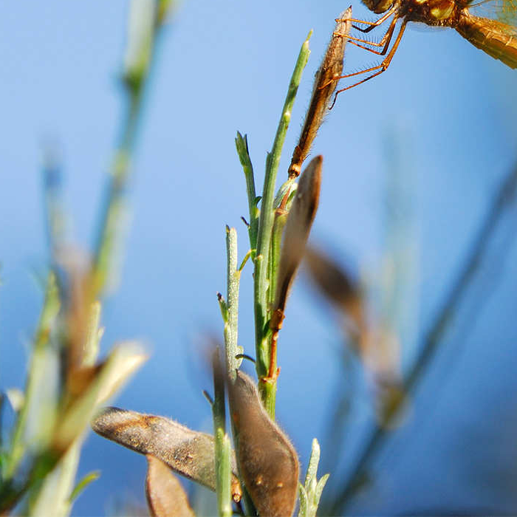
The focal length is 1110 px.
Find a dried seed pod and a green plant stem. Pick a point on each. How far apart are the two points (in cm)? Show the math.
Dried seed pod: at (322, 91), depth: about 10.8 cm
Green plant stem: at (463, 280), depth: about 11.9 cm
Gap across the image: about 2.4 cm
Depth gap = 11.9 - 10.8 = 1.1 cm
Distance = sqrt(gap across the image^2 + depth gap^2) = sqrt(2.4^2 + 1.1^2) = 2.6 cm
